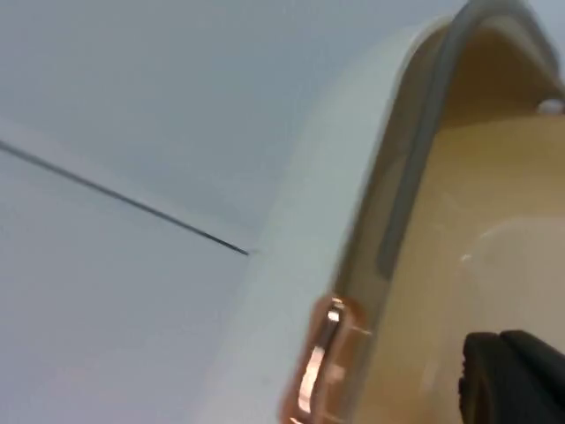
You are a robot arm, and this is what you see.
Operator: I'm trying to figure out if the surface at (101, 258) or the surface at (507, 341) is closer to the camera. Which?
[A] the surface at (101, 258)
[B] the surface at (507, 341)
Robot: [B]
Operator: what is distance of the surface at (152, 186) to the camera
[A] 0.23 m
[B] 0.40 m
Robot: [B]
Operator: Please report the distance between the lens and the surface at (192, 56).
[A] 0.19 m
[B] 0.38 m
Robot: [B]
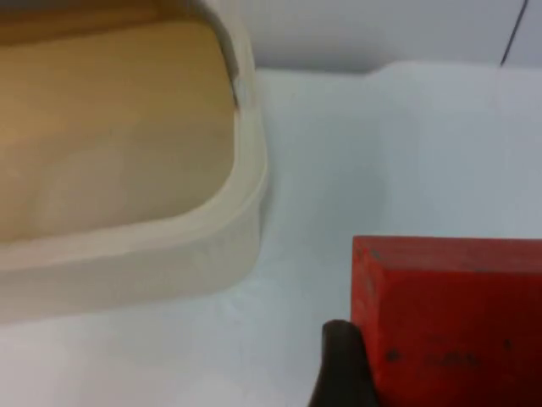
Operator: I'm trying to figure out if the red rectangular block at (449, 318) or the surface at (423, 228) is closer to the camera. Which?
[A] the surface at (423, 228)
[B] the red rectangular block at (449, 318)
Robot: [B]
Operator: what is distance of the surface at (400, 190) to the camera
[A] 1.05 m
[B] 0.50 m
[C] 2.20 m
[D] 0.24 m
Robot: [B]
Operator: Please report the distance between the lens and the surface at (502, 311).
[A] 0.09 m
[B] 0.17 m
Robot: [A]
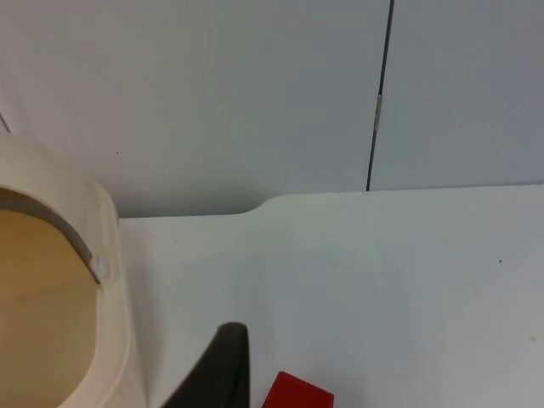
Operator: I'm trying to figure out if the red block at (297, 393) or the surface at (60, 195) is closer to the camera. Which?
[A] the red block at (297, 393)
[B] the surface at (60, 195)
Robot: [B]
Operator: what is distance of the surface at (210, 230) to the camera
[A] 0.61 m
[B] 0.33 m
Robot: [A]
Operator: Please report the distance between the lens and the surface at (286, 171).
[A] 1.10 m
[B] 0.61 m
[C] 0.34 m
[D] 0.19 m
Robot: [B]
